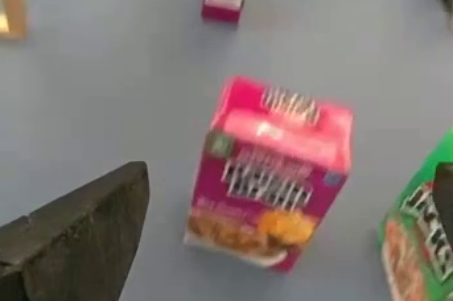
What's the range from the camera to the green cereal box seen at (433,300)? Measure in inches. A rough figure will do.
Somewhere near 10in.
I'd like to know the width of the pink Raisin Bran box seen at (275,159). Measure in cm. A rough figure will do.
Around 7cm across.
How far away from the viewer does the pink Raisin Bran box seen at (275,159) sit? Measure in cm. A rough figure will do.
That's 21cm.
